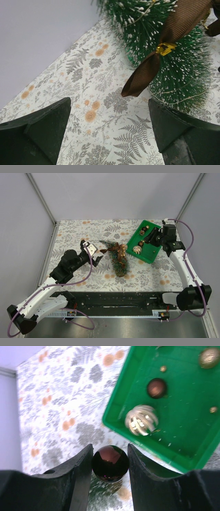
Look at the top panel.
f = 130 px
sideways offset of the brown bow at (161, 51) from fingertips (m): 0.04 right
